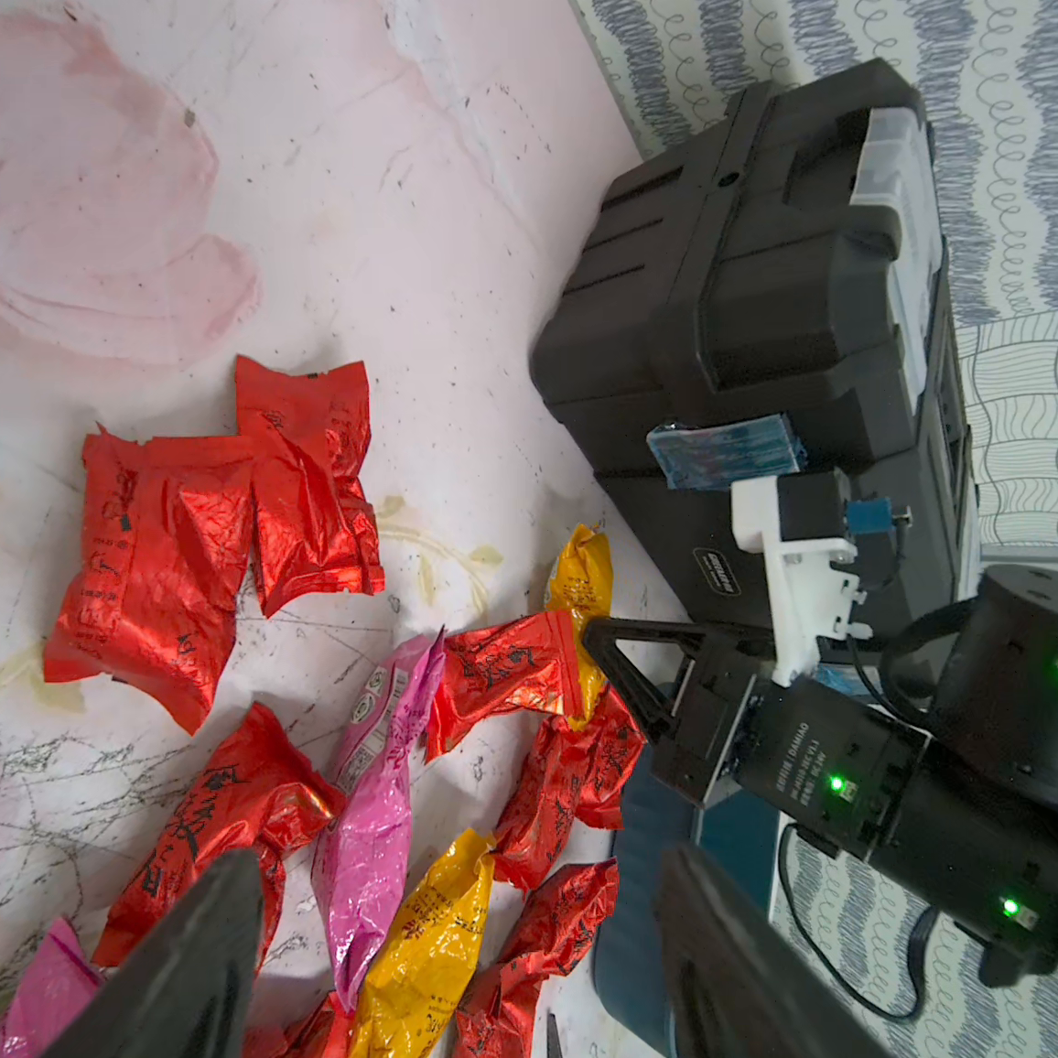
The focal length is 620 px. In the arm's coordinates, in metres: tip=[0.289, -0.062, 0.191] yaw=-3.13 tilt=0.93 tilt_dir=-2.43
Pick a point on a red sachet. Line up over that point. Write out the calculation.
Red sachet: pixel (145, 623)
Spot straight below the gripper: (104, 716)
Offset right in the picture ≈ 0.000 m
Offset up in the picture ≈ 0.032 m
Picture right, in the arm's axes = (cos(yaw), sin(yaw)) = (cos(-3.13), sin(-3.13)) = (-1.000, -0.012)
Picture up, in the arm's axes = (-sin(yaw), cos(yaw)) = (0.012, -1.000)
Move = offset right × picture right + offset up × picture up = 0.000 × (-1.000, -0.012) + 0.032 × (0.012, -1.000) = (0.000, -0.032) m
New position = tip + move = (0.289, -0.062) + (0.000, -0.032) = (0.289, -0.094) m
Length of the move = √(0.000² + (-0.032)²) = 0.032 m
Already lined up (within 0.02 m)? 0.032 ≥ 0.02, so no
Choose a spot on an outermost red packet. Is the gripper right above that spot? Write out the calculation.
Outermost red packet: pixel (572, 905)
Spot straight below the gripper: (104, 716)
Offset right in the picture ≈ 0.237 m
Offset up in the picture ≈ -0.129 m
Picture right, in the arm's axes = (cos(yaw), sin(yaw)) = (cos(-3.13), sin(-3.13)) = (-1.000, -0.012)
Picture up, in the arm's axes = (-sin(yaw), cos(yaw)) = (0.012, -1.000)
Move = offset right × picture right + offset up × picture up = 0.237 × (-1.000, -0.012) + (-0.129) × (0.012, -1.000) = (-0.239, 0.126) m
New position = tip + move = (0.289, -0.062) + (-0.239, 0.126) = (0.050, 0.064) m
Length of the move = √((-0.239)² + 0.126²) = 0.270 m
Lined up (within 0.02 m)? 0.270 ≥ 0.02, so no
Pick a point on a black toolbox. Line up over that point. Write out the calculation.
Black toolbox: pixel (737, 307)
Spot straight below the gripper: (104, 716)
Offset right in the picture ≈ 0.218 m
Offset up in the picture ≈ 0.162 m
Picture right, in the arm's axes = (cos(yaw), sin(yaw)) = (cos(-3.13), sin(-3.13)) = (-1.000, -0.012)
Picture up, in the arm's axes = (-sin(yaw), cos(yaw)) = (0.012, -1.000)
Move = offset right × picture right + offset up × picture up = 0.218 × (-1.000, -0.012) + 0.162 × (0.012, -1.000) = (-0.216, -0.165) m
New position = tip + move = (0.289, -0.062) + (-0.216, -0.165) = (0.073, -0.227) m
Length of the move = √((-0.216)² + (-0.165)²) = 0.272 m
Already lined up (within 0.02 m)? 0.272 ≥ 0.02, so no
